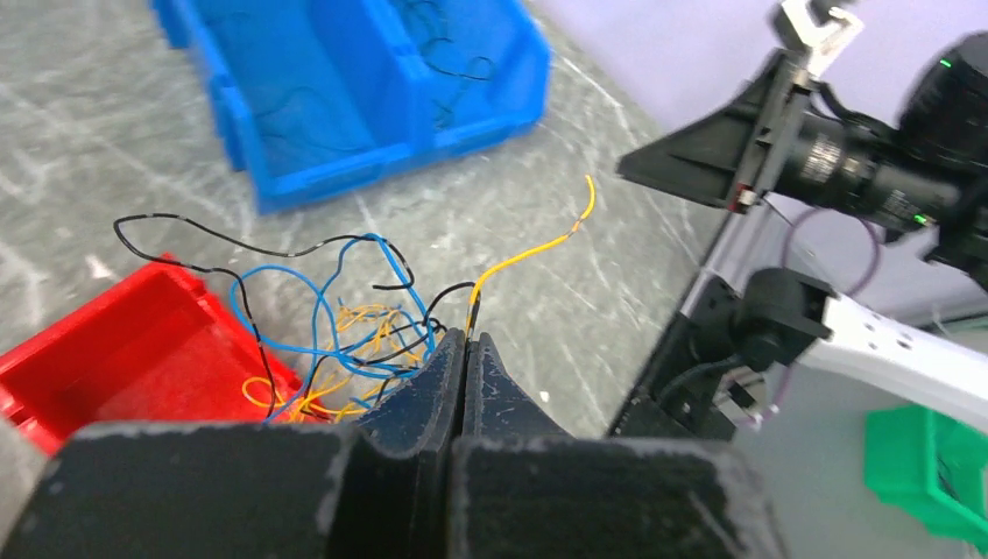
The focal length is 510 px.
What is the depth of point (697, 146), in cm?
34.3
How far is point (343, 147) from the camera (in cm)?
49.5
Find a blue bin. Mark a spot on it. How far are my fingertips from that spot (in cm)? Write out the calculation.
Where the fingertips would meet: pixel (472, 341), depth ≈ 14.9 cm
Blue bin: pixel (365, 87), depth ≈ 48.4 cm
Forward = object depth - fingertip depth = 48.4 - 14.9 = 33.5 cm
Right of the fingertips ≈ -11.7 cm
Down from the fingertips ≈ -20.5 cm
Straight-line distance = √(forward² + right² + down²) = √(33.5² + (-11.7)² + (-20.5)²) = 41.0 cm
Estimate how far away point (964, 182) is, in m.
0.308
